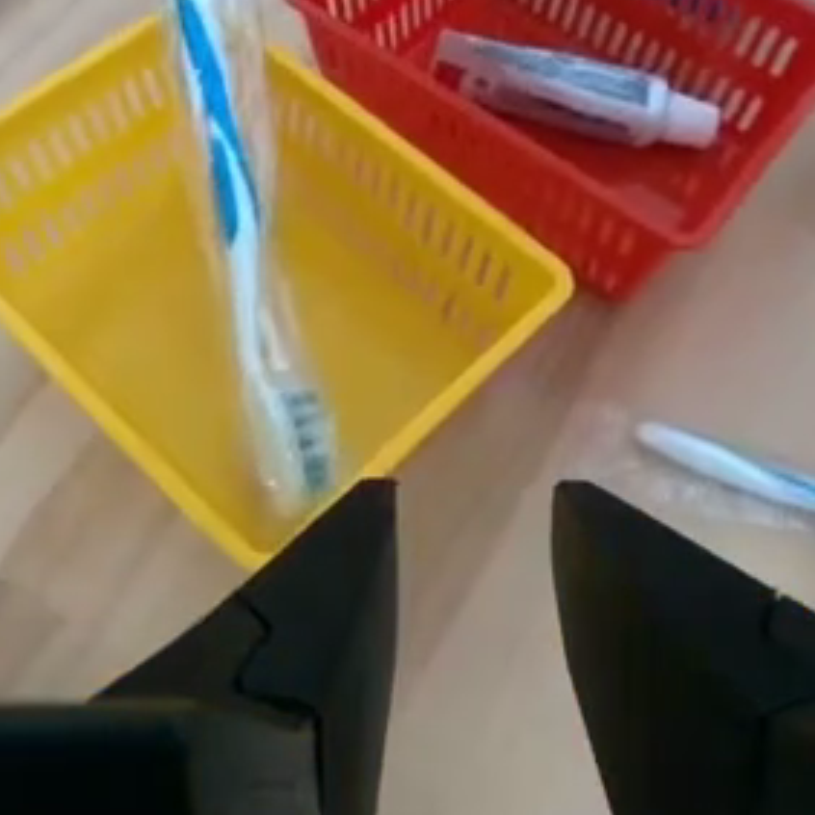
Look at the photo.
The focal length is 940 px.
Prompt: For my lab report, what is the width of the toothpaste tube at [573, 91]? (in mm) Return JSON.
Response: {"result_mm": 24}

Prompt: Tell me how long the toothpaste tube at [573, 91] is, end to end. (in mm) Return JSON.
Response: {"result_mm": 101}

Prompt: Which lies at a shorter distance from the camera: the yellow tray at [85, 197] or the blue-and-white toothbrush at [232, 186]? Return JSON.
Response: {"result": "blue-and-white toothbrush"}

